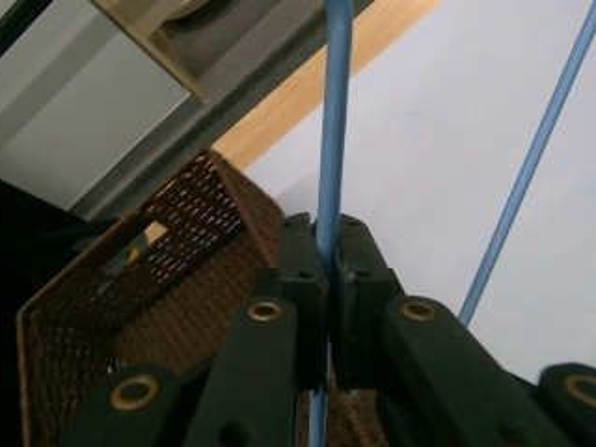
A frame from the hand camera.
the point at (x=177, y=58) z-depth (cm) = 155
farther one between the point at (x=226, y=261) and the point at (x=41, y=176) = point at (x=41, y=176)
depth at the point at (x=511, y=138) (cm) = 36
